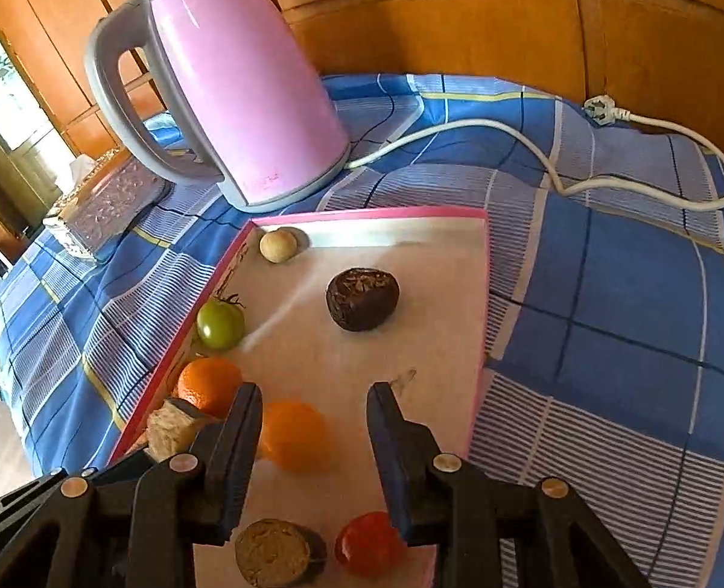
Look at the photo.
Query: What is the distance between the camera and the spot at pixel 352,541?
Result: Around 12.9 cm.
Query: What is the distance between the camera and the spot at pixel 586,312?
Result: Around 19.7 cm.
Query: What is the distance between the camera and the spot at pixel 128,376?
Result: Around 24.6 cm.
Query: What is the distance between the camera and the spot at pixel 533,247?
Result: Around 23.2 cm.
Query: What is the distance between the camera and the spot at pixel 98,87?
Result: Around 19.5 cm.
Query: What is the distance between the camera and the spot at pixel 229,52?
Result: Around 23.4 cm.
